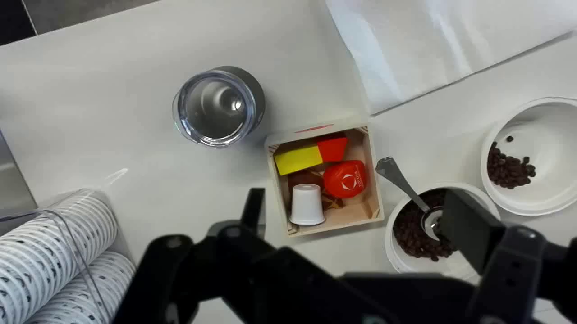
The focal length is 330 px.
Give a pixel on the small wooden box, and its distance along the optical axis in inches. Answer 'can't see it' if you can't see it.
(x=333, y=227), 17.2 inches
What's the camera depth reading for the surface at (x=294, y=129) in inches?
About 17.4 inches
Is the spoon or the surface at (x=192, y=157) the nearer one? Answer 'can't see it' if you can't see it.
The spoon
